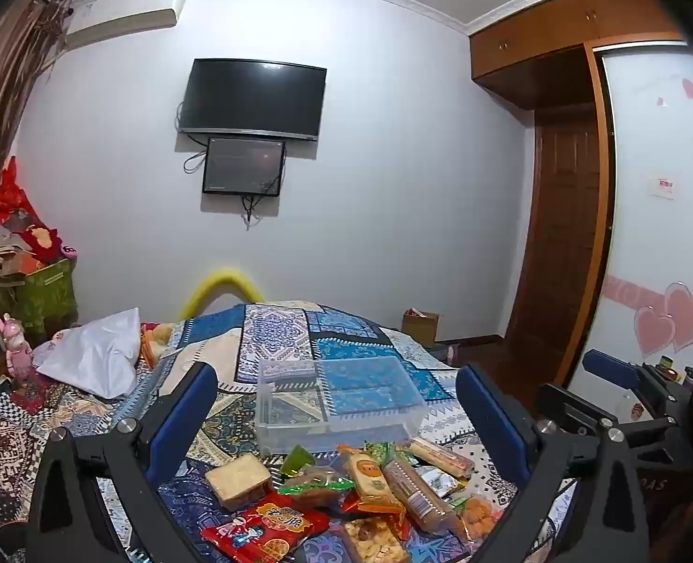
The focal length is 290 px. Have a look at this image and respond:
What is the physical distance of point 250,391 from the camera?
0.508 metres

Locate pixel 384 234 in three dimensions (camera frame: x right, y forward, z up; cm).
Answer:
(22.4, 166.1, 27.2)

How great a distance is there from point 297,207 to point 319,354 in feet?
3.333

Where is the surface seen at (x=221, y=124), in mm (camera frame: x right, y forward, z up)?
(-601, 1160, 769)

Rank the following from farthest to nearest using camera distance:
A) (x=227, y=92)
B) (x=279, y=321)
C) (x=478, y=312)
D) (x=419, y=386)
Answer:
(x=478, y=312) → (x=227, y=92) → (x=279, y=321) → (x=419, y=386)

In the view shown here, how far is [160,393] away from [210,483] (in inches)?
10.42

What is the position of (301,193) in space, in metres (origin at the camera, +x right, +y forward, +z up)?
(-0.233, 1.454, 0.464)

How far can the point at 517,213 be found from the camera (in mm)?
1967

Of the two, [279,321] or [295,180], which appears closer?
[279,321]

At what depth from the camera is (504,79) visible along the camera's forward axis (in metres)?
1.402

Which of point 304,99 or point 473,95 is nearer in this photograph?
point 304,99

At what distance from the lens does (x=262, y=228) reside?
4.723 ft

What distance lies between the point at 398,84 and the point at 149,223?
1.628 metres

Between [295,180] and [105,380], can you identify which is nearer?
[105,380]

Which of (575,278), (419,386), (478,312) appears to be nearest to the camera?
(419,386)

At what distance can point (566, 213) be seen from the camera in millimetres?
1571

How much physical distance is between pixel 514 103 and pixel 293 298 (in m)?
2.268

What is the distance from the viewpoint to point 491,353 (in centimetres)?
206.8

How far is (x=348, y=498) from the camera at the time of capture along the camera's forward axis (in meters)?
0.249

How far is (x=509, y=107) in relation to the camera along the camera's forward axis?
1.708 meters

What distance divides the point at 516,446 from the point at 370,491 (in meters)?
0.234

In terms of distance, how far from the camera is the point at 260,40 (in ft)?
3.700

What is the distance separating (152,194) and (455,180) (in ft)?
5.918
